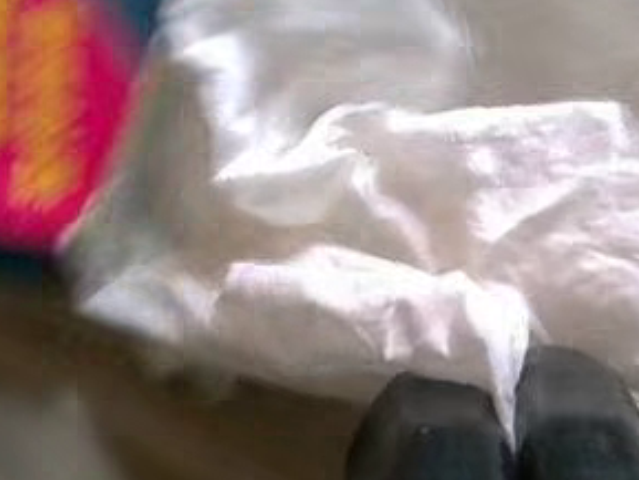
**distance from pixel 182,257 to pixel 403,206?
(A) 0.7 inches
(B) 1.1 inches
(C) 3.4 inches
(D) 2.0 inches**
B

**I'd like to know which is nearer the camera: pixel 376,107 or pixel 591,355.
(A) pixel 376,107
(B) pixel 591,355**
B

**How far away from the viewer does pixel 549,162 sit?
(A) 1.3 inches
(B) 4.2 inches
(C) 2.3 inches
(D) 0.7 inches**
B

**What's the z-distance of pixel 403,206 from the camera?
(A) 2.5 inches
(B) 4.0 inches**
B

